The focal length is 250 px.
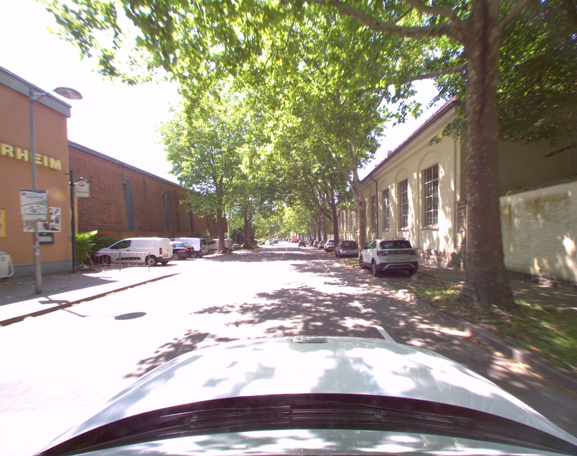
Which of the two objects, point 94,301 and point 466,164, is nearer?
point 466,164

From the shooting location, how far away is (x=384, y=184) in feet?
67.8

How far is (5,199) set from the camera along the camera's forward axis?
10.0 m

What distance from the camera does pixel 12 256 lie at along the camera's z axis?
32.9ft

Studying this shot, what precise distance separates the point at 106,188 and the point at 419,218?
21.3 meters

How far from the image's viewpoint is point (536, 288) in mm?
6227

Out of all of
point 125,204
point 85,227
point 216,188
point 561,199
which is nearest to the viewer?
point 561,199

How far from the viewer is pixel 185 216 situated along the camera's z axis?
3076 cm

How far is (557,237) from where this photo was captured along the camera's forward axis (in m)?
6.27

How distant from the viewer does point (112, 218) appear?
19062 millimetres

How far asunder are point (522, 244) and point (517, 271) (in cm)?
87

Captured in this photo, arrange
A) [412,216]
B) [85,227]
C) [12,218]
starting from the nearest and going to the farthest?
[12,218] < [412,216] < [85,227]

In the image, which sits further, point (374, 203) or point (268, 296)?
point (374, 203)

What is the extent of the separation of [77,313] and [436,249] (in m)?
14.2

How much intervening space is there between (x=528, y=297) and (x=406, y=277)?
4.27 meters

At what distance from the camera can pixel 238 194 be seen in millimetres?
28048

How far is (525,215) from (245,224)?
2002 inches

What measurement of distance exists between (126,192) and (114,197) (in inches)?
76.4

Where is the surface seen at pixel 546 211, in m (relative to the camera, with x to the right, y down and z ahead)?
(7.22, -0.45, 6.60)

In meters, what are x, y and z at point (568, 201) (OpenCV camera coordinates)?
(7.18, -0.67, 6.03)

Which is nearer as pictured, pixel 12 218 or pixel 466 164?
pixel 466 164

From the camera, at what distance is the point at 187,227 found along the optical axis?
30.9m

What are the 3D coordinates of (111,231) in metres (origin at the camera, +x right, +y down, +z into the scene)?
(-12.54, 0.32, 18.82)
